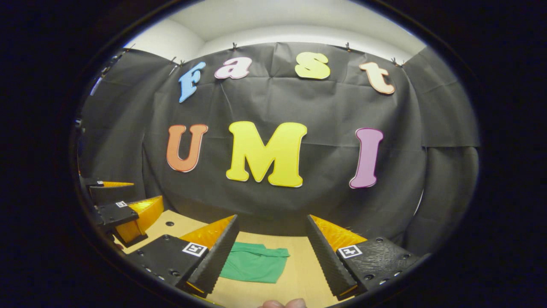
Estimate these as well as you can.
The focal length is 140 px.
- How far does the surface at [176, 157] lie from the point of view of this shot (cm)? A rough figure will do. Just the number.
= 63
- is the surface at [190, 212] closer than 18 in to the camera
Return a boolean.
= false
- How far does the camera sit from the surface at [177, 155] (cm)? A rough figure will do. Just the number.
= 63
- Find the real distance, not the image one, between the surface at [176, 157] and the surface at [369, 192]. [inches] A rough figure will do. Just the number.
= 41
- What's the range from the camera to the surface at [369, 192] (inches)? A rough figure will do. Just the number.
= 21
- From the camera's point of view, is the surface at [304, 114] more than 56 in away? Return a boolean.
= false
